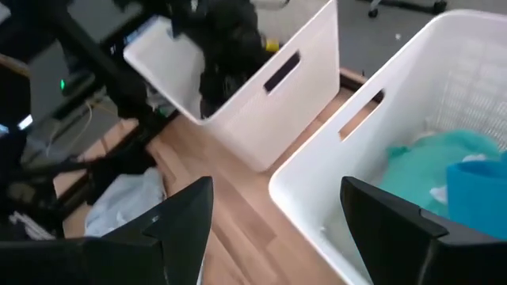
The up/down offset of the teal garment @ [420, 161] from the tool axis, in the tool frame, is 82 millimeters down.
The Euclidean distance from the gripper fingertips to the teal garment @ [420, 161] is 296 millimeters.
